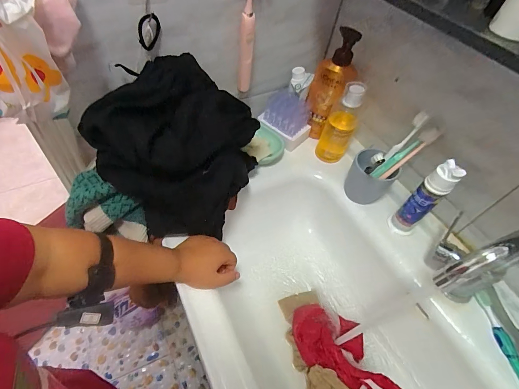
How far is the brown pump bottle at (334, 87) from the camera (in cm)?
63.7
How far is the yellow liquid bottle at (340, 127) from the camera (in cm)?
63.1
